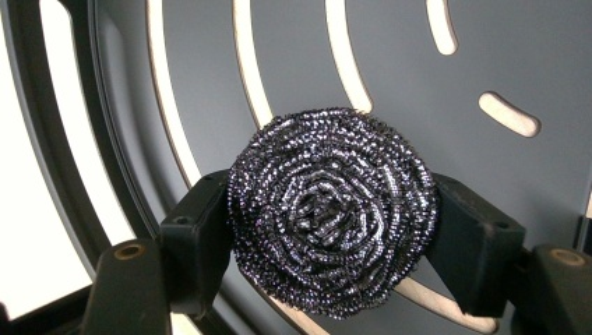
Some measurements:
the round steel wool scourer - width: 54 mm.
depth of the round steel wool scourer: 77 mm.
